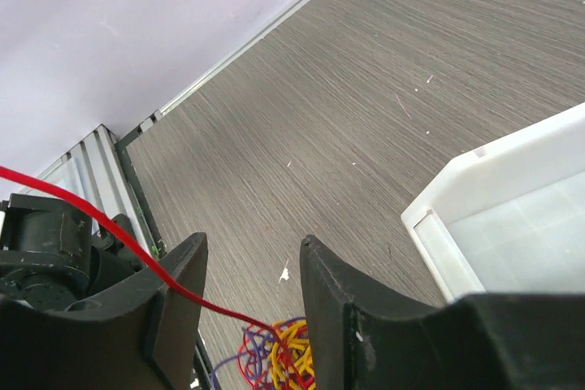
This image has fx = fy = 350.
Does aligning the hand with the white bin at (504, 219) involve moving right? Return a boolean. True
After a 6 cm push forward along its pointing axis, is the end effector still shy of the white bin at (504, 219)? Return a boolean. True
